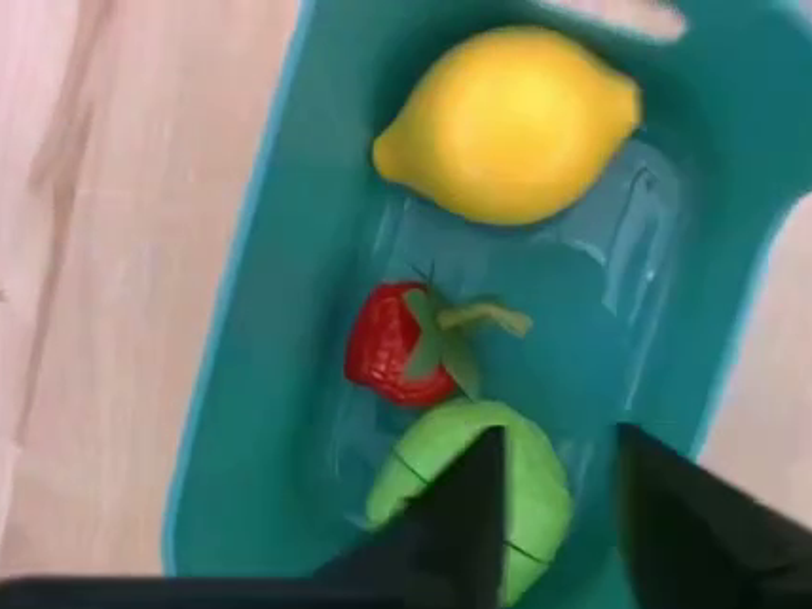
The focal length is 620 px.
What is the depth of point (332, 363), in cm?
16.4
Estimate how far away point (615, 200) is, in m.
0.167
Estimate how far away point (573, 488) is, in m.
0.171
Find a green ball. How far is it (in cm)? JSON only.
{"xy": [446, 429], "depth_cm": 13.7}
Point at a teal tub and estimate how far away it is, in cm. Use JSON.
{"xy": [628, 276], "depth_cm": 16.9}
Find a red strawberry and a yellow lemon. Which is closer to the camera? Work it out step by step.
Red strawberry: pixel (408, 361), depth ~ 14.8 cm
Yellow lemon: pixel (515, 124), depth ~ 12.3 cm
Comparison: 12.3 < 14.8
Closer: yellow lemon
